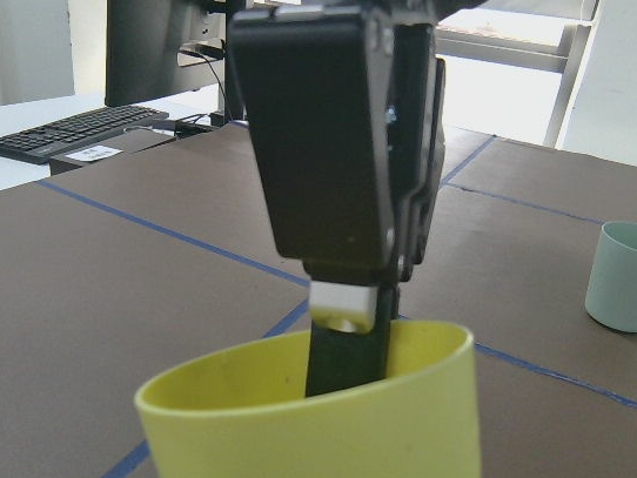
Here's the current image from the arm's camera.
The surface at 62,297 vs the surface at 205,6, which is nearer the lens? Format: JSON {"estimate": "surface at 62,297"}
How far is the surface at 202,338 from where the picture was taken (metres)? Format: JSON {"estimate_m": 0.424}
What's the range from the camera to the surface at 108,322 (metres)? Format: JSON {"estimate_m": 0.428}
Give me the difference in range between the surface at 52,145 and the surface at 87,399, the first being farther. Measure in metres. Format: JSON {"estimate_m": 0.647}
